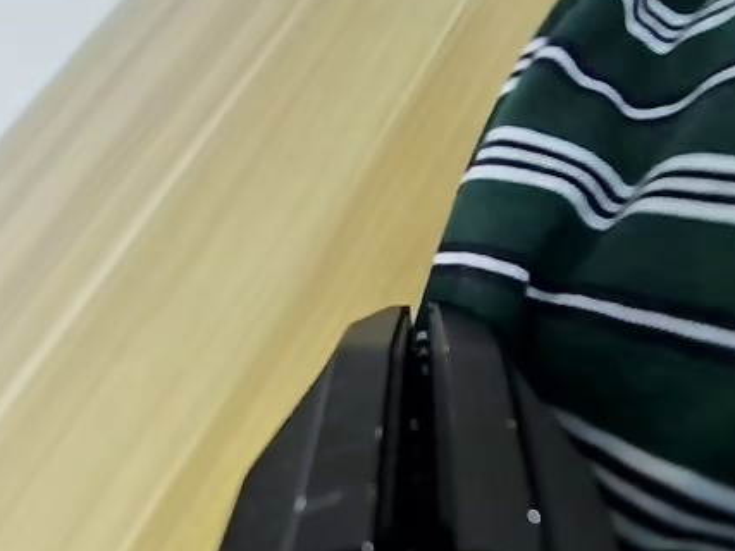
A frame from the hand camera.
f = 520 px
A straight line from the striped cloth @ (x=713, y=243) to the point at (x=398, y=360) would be 5.4 cm long.
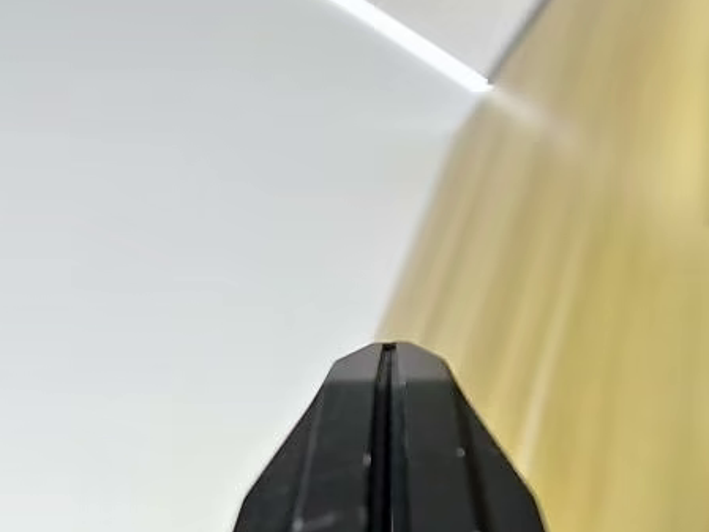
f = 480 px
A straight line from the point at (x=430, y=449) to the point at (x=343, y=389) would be 1.9 cm long.
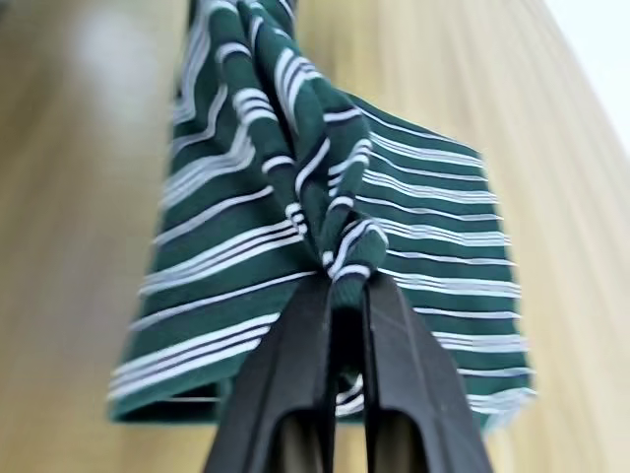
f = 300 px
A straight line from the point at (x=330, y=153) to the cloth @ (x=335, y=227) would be 2.7 cm long.
